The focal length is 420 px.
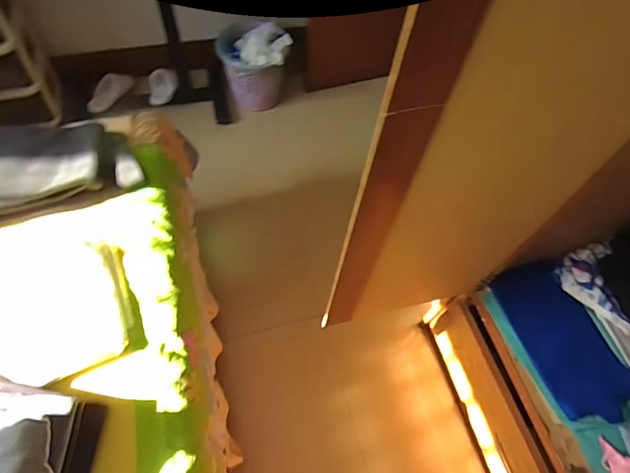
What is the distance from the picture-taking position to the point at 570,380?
1.027 metres

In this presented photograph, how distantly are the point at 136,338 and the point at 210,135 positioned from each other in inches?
47.26

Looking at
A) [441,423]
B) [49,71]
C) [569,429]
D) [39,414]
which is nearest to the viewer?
[39,414]

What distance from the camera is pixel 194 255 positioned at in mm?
1362

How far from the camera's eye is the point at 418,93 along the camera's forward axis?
0.402 metres

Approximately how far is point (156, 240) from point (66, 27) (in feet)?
4.429

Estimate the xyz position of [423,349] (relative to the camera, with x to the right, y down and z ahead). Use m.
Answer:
(0.395, 0.410, 1.546)

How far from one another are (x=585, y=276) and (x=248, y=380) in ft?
4.496

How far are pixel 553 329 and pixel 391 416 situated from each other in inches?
20.81

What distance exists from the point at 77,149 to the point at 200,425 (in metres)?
0.653

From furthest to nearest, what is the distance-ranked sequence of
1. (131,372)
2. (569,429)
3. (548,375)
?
(548,375) → (569,429) → (131,372)

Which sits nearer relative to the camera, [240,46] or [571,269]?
[571,269]

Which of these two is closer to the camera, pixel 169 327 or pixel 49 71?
pixel 169 327

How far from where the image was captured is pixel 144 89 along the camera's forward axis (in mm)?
1821

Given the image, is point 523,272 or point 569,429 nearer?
point 569,429

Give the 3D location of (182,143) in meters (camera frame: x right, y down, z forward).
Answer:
(-0.406, -0.285, 1.300)

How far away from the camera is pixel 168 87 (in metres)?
1.829

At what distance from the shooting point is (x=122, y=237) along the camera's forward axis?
92.1cm

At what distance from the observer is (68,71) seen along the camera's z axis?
1.815 metres

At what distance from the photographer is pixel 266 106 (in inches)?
72.58

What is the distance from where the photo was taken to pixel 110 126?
3.299 feet

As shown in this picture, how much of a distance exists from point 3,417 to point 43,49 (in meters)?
1.583

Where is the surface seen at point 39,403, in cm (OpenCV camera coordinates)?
(-43.4, 26.2, 66.7)
